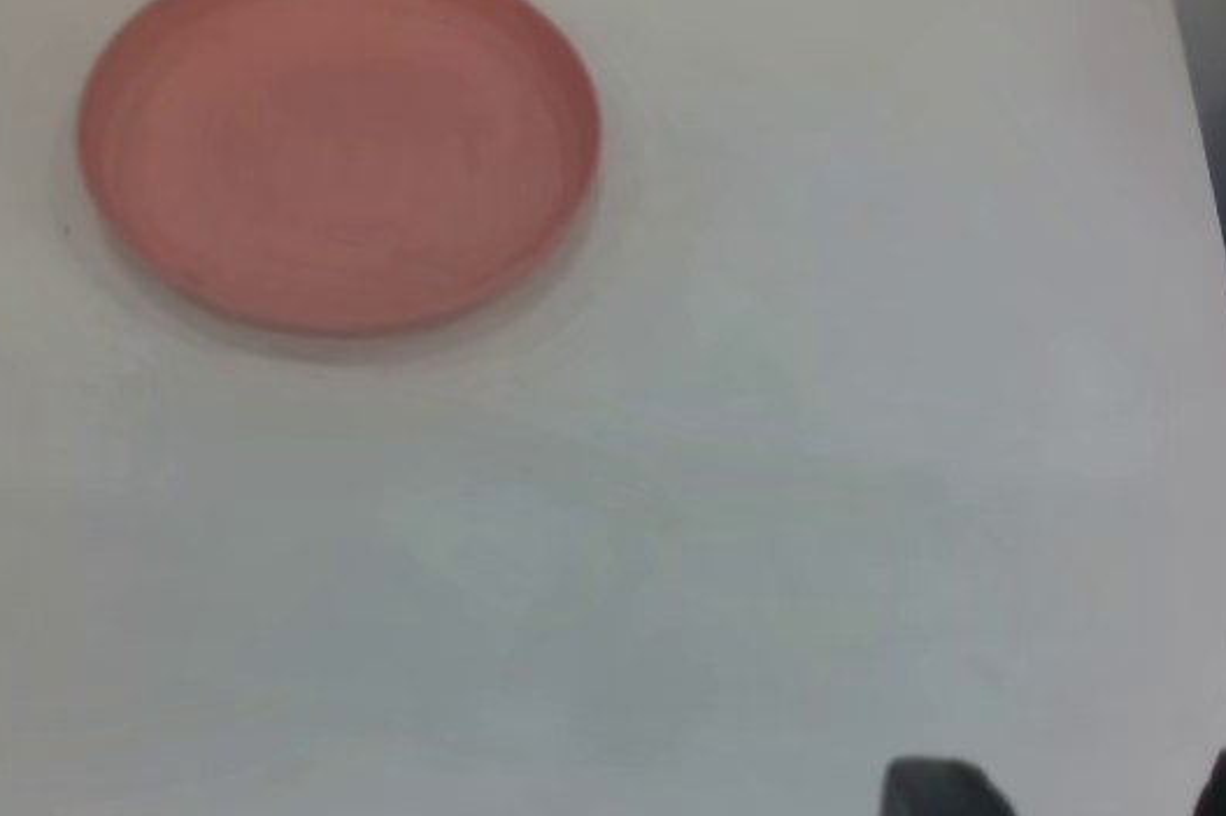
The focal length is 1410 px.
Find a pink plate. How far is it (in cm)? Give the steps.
Pixel: (338, 138)
Opposite edges: (80, 140), (599, 140)
Size in the image = 599 - 80 = 519 px
Actual size ≈ 20.3 cm
Distance from the camera = focal length · actual size / size in the image = 1410 · 20.3 / 519 = 55.2 cm
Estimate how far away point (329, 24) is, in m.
0.604
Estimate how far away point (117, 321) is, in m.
0.527
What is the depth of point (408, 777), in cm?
44.4
